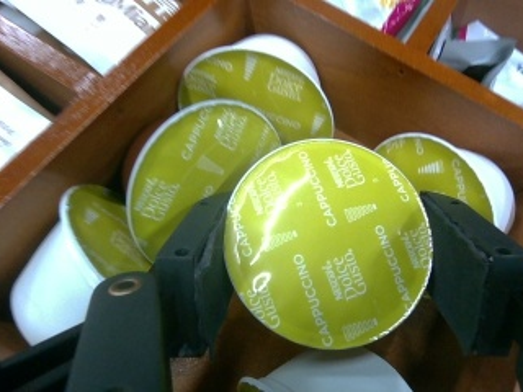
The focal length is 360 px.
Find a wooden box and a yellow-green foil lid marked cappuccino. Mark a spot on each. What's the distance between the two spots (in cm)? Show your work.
Wooden box: at (394, 92), depth ≈ 12.1 cm
Yellow-green foil lid marked cappuccino: at (196, 155), depth ≈ 9.4 cm
Difference in the image plane ≈ 6.5 cm
Depth difference = 12.1 − 9.4 = 2.7 cm
Straight-line distance = √(difference in the image plane² + depth difference²) = √(6.5² + 2.7²) = 7.0 cm
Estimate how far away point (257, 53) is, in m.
0.102
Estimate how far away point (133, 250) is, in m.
0.094
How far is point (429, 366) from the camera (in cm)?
11.6
